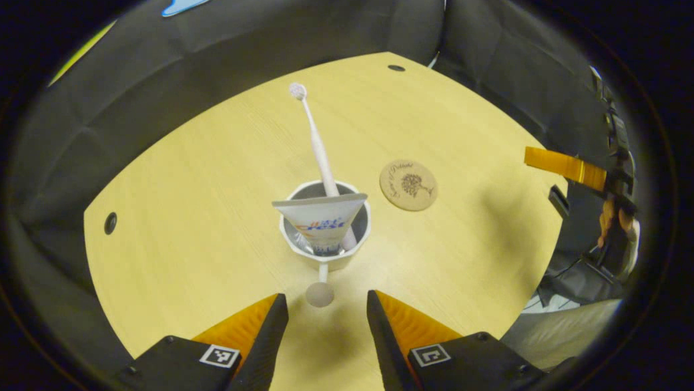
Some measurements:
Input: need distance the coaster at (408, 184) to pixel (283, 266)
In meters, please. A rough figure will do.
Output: Around 0.25 meters.
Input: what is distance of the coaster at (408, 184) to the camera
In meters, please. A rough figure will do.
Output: That's 0.36 meters.
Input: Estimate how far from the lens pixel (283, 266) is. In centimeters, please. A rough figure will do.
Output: That's 28 centimeters.
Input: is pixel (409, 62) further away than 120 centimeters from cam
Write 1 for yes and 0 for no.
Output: 0
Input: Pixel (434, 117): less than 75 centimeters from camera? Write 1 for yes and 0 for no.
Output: 1
